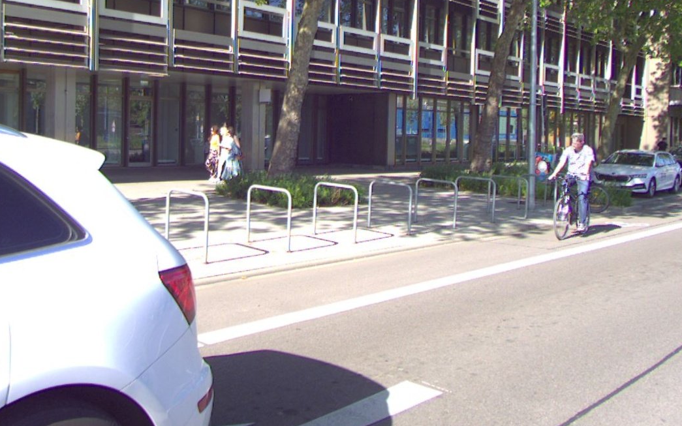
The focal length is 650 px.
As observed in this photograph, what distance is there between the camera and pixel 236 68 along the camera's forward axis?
1951cm

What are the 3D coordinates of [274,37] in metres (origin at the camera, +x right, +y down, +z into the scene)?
(-2.13, -5.48, 20.62)

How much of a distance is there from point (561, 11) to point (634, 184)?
60.0ft

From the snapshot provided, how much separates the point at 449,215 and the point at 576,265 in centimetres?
510

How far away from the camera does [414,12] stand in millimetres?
26816

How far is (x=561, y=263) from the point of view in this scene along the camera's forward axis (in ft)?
30.3

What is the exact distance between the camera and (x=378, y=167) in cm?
2797

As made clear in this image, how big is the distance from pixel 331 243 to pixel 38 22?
1061 cm

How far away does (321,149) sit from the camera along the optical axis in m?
30.0

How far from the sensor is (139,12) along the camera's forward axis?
16563mm

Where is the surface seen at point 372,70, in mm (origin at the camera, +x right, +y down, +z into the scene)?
(1227, -5567, 26540)

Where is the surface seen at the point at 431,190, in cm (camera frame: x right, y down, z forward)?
(253, -65, 1941)

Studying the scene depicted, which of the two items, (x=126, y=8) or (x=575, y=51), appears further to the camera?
(x=575, y=51)

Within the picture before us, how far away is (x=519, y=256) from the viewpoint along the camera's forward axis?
9.60 metres

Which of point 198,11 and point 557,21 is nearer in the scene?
point 198,11

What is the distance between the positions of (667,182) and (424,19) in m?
11.7

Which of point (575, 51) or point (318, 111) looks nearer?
point (318, 111)

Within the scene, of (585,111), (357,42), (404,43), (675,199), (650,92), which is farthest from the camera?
(650,92)

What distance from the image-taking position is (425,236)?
11125mm

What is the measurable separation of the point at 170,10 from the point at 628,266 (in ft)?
43.2

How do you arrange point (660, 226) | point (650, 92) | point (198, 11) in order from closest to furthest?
point (660, 226) < point (198, 11) < point (650, 92)

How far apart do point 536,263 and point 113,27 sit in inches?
476

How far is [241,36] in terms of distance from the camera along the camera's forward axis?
19.5m
